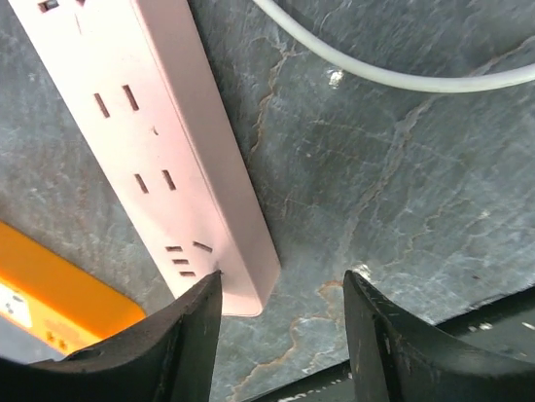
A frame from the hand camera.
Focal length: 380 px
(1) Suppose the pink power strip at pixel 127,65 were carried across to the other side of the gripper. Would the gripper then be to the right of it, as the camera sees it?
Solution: No.
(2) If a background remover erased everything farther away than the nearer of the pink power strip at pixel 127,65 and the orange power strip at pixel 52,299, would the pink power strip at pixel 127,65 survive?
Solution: Yes.
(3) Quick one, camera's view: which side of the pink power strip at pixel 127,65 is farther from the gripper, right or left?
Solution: Left.
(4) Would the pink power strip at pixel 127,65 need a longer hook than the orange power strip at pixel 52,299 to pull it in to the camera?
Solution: No.
